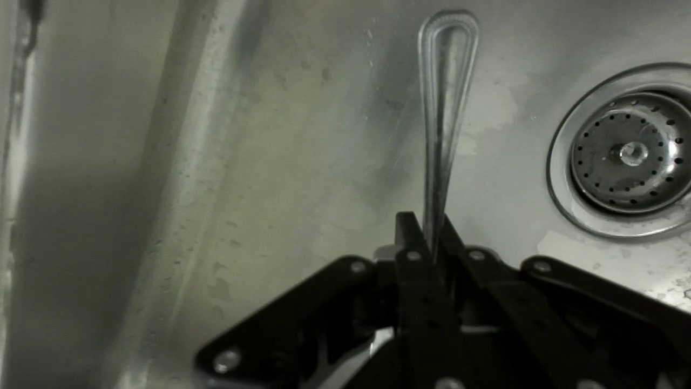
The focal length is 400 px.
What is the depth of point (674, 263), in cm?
27.3
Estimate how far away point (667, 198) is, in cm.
26.0
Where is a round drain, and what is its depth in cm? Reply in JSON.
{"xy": [631, 153], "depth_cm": 25.4}
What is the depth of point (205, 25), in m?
0.225
